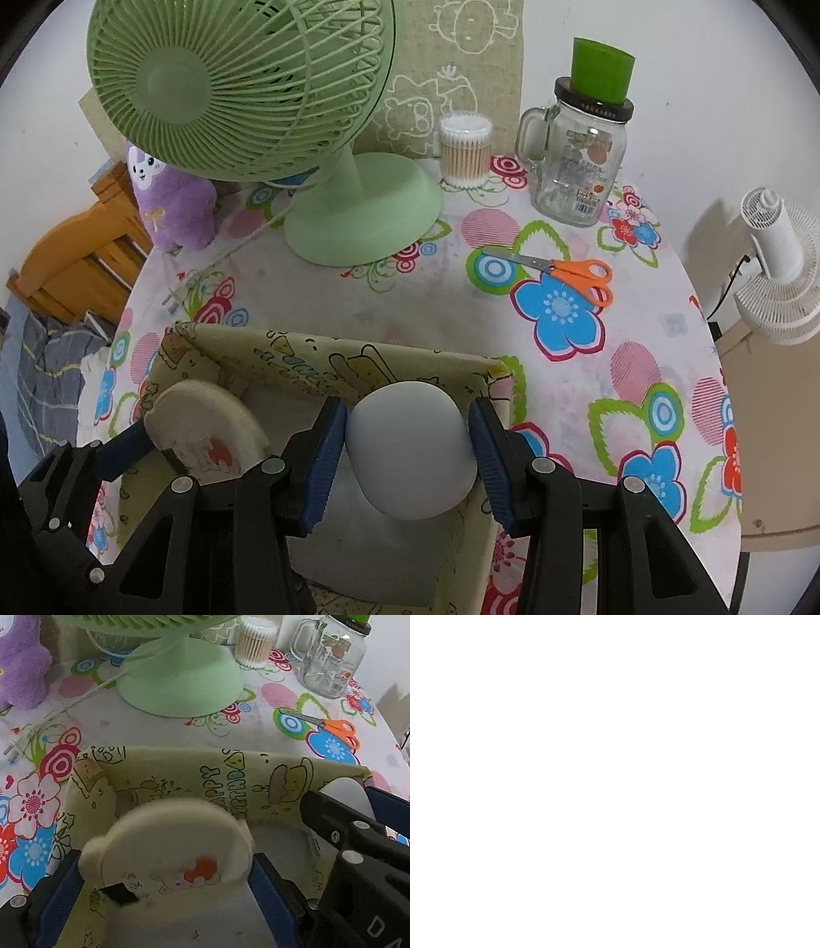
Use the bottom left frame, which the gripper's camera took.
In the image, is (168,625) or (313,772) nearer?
(313,772)

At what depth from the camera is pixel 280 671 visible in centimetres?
34.8

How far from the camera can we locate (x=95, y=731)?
0.827 feet

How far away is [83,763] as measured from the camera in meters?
0.120

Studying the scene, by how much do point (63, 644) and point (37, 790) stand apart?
25.9 centimetres

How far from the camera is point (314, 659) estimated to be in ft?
0.959

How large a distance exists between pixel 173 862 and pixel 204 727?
0.638 feet

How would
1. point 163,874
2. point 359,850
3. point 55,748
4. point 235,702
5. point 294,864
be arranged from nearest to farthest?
1. point 359,850
2. point 163,874
3. point 294,864
4. point 55,748
5. point 235,702

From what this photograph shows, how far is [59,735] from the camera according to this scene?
24.5cm

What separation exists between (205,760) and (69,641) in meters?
0.345

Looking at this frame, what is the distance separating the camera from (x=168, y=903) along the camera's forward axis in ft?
0.322

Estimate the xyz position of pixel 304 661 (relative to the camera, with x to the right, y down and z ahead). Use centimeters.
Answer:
(16.0, -18.2, 31.5)

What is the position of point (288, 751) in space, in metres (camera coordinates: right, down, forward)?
(0.098, -0.035, 0.267)

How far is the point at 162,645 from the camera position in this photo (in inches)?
9.93

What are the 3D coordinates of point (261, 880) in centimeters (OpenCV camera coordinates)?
(2.6, 4.3, 9.7)

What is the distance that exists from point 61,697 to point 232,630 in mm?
280

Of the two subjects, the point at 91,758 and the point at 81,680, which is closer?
the point at 91,758

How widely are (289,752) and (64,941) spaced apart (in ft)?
0.887

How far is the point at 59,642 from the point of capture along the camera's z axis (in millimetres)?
288

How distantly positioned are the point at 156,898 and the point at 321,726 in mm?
299

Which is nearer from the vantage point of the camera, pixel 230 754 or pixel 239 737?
pixel 230 754

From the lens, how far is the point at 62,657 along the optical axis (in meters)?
0.314

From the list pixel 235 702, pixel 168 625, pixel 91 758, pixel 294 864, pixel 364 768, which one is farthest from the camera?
pixel 235 702
